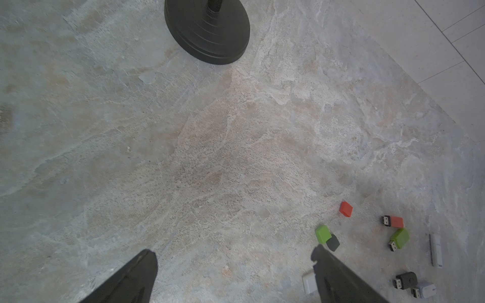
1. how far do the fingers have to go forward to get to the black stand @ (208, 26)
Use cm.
19.3
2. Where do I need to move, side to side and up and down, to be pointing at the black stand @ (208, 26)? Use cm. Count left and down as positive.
(3.4, -13.0)
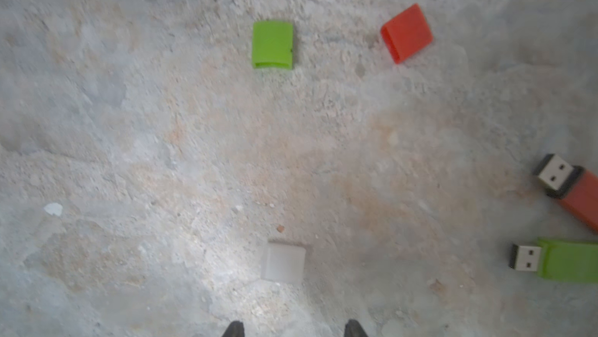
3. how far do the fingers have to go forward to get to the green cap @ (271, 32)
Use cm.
6.9
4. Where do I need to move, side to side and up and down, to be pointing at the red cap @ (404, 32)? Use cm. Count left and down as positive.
(-4.8, -9.3)
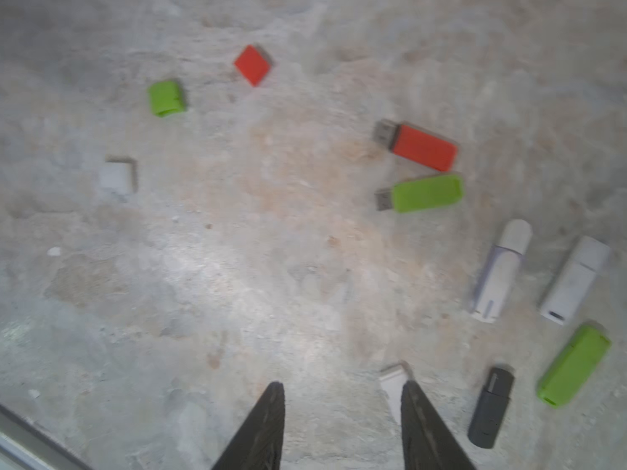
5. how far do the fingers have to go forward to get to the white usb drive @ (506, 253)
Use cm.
10.0
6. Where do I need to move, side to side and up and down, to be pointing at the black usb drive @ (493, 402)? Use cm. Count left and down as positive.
(-10.7, 10.4)
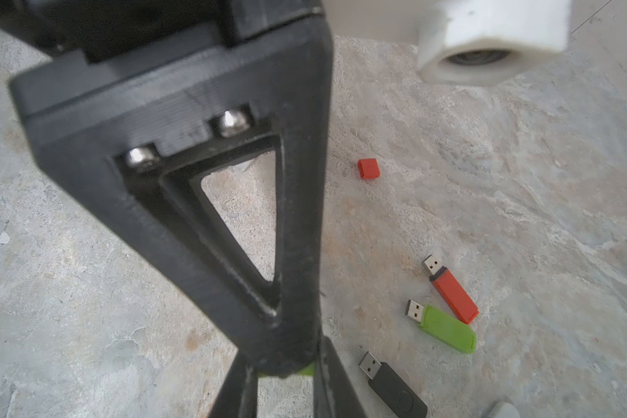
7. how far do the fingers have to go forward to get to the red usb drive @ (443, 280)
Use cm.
12.5
